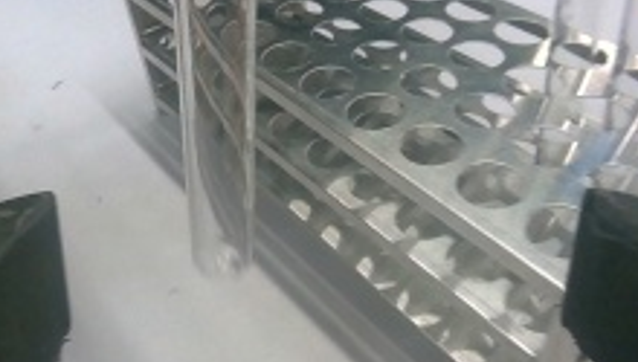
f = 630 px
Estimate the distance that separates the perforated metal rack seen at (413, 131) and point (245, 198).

3.2 in

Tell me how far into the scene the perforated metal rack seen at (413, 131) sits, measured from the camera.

7.7 in

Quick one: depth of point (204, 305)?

9.4 in

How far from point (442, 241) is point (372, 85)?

2.4 in

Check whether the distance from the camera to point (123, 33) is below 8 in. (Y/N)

N

